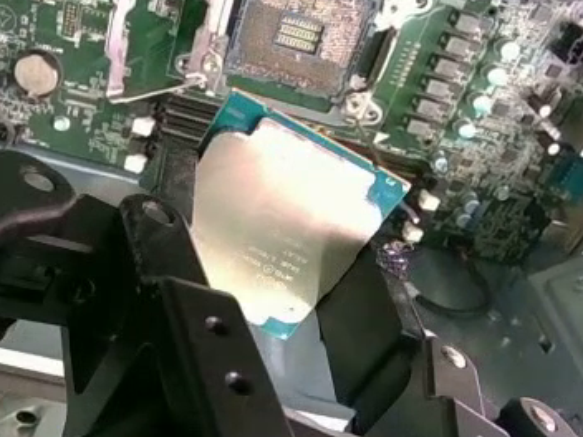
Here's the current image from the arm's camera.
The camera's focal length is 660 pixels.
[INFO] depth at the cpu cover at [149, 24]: 29.8 centimetres.
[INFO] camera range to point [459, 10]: 30.2 centimetres.
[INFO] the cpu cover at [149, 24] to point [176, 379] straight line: 25.1 centimetres.
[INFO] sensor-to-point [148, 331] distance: 8.7 centimetres.
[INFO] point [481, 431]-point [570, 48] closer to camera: Point [481, 431].
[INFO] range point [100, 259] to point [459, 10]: 24.3 centimetres.
